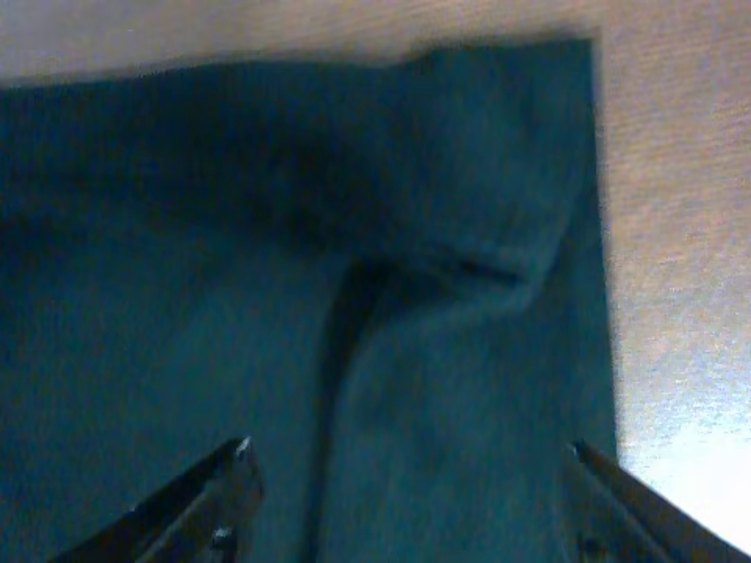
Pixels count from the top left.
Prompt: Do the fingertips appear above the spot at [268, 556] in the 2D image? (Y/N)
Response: Y

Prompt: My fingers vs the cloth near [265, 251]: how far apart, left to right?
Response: 2.4 inches left

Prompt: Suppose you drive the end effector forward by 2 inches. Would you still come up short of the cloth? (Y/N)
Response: Y

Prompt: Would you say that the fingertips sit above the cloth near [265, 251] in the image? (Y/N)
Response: N

